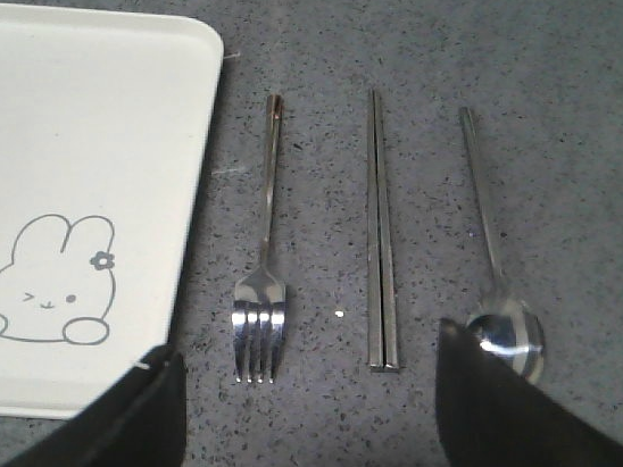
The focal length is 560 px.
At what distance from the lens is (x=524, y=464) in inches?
3.07

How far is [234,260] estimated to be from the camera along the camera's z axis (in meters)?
0.282

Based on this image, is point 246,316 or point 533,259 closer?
point 246,316

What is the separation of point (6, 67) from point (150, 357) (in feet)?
1.047

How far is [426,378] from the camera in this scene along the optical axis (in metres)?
0.253

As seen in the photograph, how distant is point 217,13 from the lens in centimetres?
39.8

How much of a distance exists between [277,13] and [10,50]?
7.04 inches

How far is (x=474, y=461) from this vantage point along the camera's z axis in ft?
0.321

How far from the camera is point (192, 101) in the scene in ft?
1.121

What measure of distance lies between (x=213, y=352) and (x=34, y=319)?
0.083 m

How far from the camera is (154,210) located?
0.294 metres

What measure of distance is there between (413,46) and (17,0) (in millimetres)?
279

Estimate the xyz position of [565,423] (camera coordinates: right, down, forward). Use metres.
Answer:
(0.036, 0.027, 0.081)

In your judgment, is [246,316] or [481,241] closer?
[246,316]

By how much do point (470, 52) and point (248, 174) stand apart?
0.185 m

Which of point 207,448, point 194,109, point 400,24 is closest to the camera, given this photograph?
point 207,448

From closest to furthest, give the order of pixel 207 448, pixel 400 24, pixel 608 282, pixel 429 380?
pixel 207 448 < pixel 429 380 < pixel 608 282 < pixel 400 24

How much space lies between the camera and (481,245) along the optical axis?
11.65 inches

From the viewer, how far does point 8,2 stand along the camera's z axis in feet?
1.280

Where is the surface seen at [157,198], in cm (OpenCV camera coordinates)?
(-8.3, -1.9, 29.9)

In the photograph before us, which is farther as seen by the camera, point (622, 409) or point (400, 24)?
point (400, 24)

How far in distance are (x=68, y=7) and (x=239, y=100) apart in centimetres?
15.2

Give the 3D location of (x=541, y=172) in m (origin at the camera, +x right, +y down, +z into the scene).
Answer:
(0.133, -0.036, 0.328)
